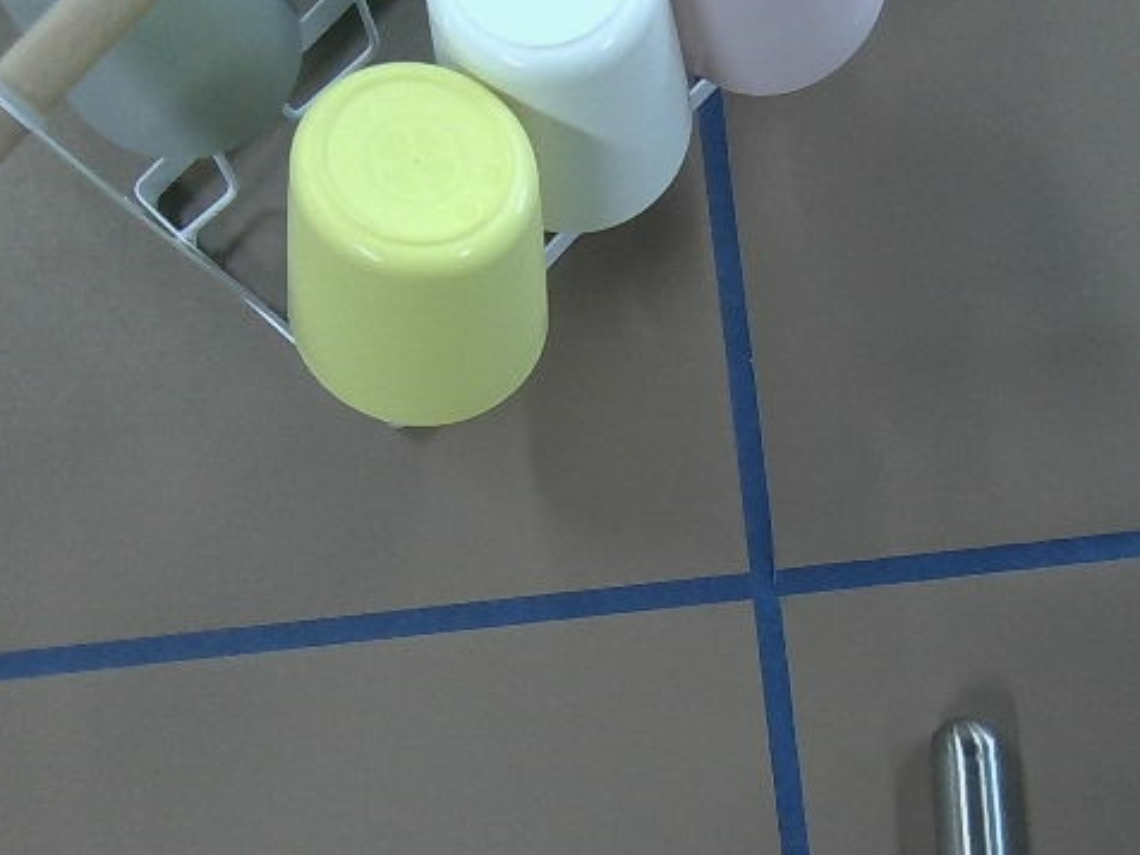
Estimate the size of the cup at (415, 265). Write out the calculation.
True size: about 9.7 cm
Opposite edges: (404, 63), (425, 424)
Size in pixels = sqrt((425 - 404)^2 + (424 - 63)^2) = 362 px
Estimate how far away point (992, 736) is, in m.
0.39
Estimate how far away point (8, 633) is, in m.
0.41
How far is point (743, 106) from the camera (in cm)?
42.5
